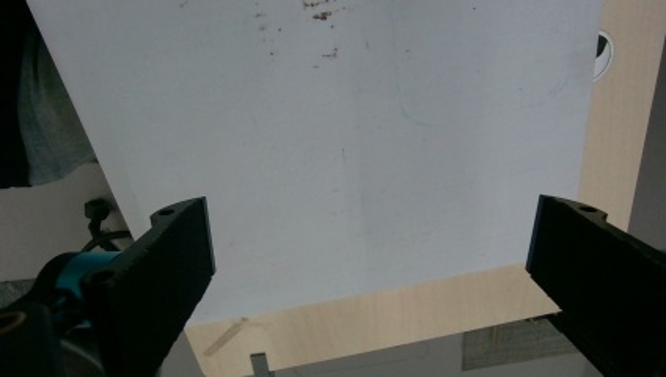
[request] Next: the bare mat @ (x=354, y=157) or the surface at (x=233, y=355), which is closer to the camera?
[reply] The bare mat @ (x=354, y=157).
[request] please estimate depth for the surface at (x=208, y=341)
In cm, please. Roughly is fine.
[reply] 44 centimeters.
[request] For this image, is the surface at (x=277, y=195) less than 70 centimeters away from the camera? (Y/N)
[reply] Y.
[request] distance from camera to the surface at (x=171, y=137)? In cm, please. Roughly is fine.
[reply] 33 centimeters.
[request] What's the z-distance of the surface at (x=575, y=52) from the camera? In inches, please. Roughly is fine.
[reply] 13 inches.
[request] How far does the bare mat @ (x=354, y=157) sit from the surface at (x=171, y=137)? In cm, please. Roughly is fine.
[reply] 18 centimeters.
